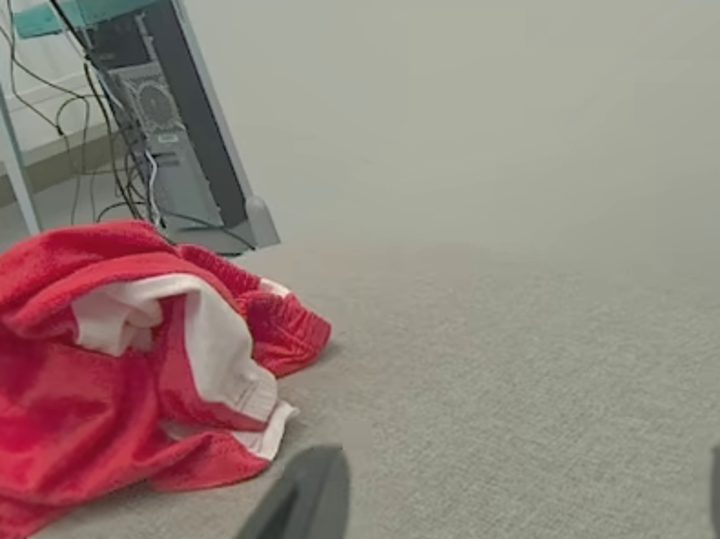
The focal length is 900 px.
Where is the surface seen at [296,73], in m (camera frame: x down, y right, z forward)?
(-0.204, -0.063, 0.980)

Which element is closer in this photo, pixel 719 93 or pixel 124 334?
pixel 124 334

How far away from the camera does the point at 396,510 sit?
30.8 cm

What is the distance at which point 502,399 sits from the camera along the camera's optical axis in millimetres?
359

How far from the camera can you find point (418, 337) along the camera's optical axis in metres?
0.440

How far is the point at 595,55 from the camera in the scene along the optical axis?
0.719 metres

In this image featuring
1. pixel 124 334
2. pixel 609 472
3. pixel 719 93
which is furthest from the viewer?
pixel 719 93

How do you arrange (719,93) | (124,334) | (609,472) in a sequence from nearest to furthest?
(609,472) → (124,334) → (719,93)

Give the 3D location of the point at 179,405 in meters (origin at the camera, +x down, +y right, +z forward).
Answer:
(0.053, -0.069, 0.365)

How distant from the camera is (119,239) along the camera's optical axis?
1.208 ft

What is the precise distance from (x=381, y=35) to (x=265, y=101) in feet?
0.689

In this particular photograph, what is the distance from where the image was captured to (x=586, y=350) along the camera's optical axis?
38.0 centimetres

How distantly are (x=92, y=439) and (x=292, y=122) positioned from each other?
0.704 metres

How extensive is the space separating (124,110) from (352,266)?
1.017 meters

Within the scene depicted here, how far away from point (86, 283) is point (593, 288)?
0.796 feet

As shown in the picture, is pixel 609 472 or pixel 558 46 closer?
pixel 609 472

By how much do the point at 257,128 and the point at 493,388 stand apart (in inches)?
29.80

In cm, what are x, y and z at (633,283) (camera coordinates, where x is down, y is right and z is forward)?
(0.7, 13.8, 44.4)

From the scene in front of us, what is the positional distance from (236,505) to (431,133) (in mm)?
600

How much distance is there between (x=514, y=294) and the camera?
464mm

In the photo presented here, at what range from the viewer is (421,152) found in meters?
0.909

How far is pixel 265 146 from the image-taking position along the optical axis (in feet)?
3.541
